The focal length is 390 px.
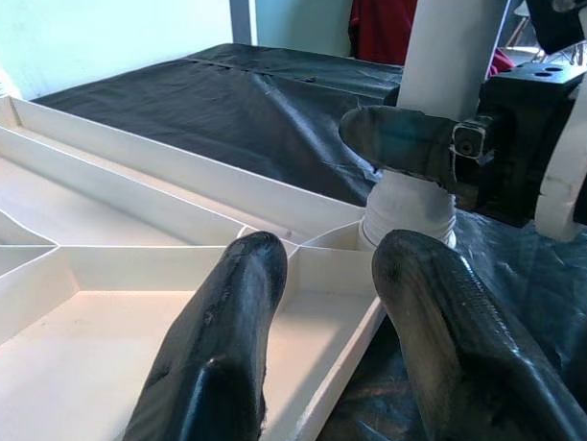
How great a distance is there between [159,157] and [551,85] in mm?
265

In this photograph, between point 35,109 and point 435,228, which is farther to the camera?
point 35,109

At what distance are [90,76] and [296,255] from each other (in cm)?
54.0

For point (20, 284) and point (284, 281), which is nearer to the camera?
point (284, 281)

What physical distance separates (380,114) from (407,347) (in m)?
0.11

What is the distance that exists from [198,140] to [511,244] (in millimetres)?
288

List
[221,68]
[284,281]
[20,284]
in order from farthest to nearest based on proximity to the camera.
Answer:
[221,68] → [20,284] → [284,281]

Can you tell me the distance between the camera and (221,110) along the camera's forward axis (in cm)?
46.5

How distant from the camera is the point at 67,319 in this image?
0.20 meters

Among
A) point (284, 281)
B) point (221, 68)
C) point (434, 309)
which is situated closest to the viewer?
point (434, 309)

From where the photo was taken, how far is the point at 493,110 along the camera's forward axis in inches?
5.35

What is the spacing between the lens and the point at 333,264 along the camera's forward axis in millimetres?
202

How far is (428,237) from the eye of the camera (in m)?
0.09

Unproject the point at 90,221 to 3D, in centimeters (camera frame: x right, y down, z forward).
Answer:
(-14.2, 0.1, 27.6)

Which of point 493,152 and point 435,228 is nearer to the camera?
point 493,152

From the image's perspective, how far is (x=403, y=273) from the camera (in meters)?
0.08

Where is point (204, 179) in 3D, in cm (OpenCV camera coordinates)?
(-6.6, -3.1, 29.4)

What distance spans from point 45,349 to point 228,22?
821 mm

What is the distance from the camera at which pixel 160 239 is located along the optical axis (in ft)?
0.84

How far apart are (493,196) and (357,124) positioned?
0.216 ft

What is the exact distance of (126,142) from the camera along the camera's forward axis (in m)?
0.33

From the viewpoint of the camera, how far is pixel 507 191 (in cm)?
14.0

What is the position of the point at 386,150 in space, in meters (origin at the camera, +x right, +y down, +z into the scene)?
(0.039, -0.030, 0.166)
